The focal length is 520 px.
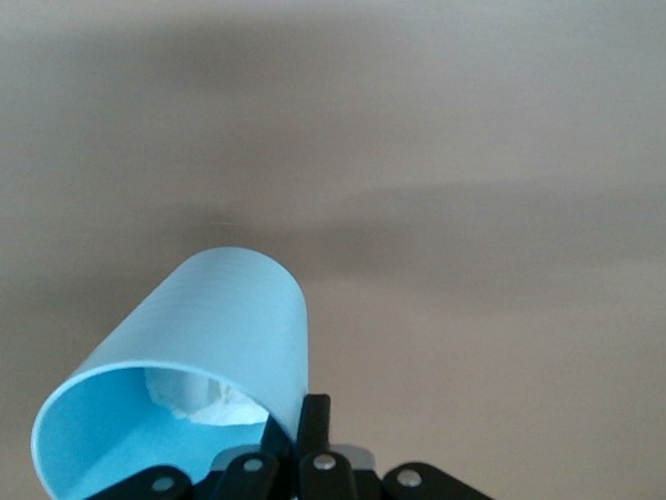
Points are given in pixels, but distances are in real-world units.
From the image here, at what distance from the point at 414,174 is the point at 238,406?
14.0cm

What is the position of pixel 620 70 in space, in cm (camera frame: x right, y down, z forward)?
(13.5, -8.4, 23.5)

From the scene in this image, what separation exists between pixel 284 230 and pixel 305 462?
171 millimetres

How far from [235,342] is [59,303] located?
206mm

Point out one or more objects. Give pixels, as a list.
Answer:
- held cup (202,375)

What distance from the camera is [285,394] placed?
0.474 ft

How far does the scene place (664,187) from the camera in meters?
0.261

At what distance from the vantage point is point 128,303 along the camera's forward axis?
0.988 ft

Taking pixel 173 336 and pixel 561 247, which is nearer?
pixel 173 336

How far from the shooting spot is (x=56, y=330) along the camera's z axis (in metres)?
0.313

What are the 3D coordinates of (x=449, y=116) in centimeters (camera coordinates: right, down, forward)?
(5.6, -6.5, 24.7)

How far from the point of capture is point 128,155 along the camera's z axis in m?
0.261

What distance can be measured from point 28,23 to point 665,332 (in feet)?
1.238

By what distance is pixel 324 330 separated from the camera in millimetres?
306

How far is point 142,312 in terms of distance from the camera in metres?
0.160

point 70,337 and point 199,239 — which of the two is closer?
point 199,239

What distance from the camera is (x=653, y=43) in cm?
23.0

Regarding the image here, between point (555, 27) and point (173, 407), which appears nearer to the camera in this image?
point (173, 407)
